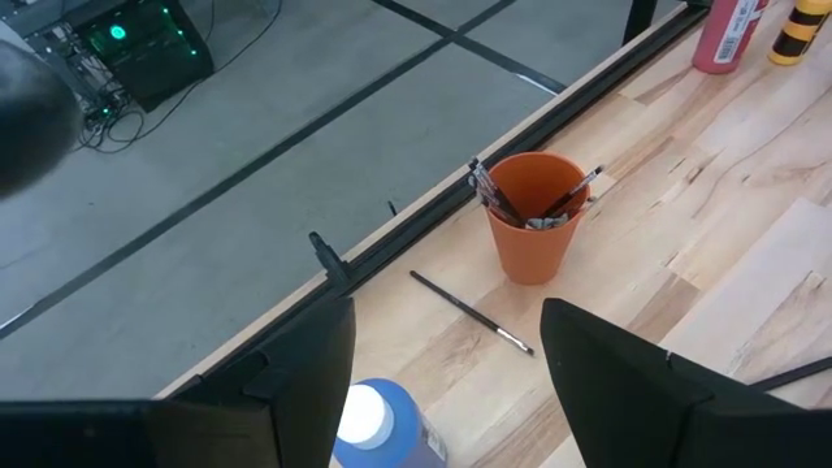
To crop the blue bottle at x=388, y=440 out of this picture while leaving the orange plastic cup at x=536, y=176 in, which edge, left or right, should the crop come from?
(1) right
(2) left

2

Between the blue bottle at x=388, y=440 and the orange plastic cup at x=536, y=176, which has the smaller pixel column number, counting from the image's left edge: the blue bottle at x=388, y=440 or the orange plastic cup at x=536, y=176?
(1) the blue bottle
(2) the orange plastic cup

1

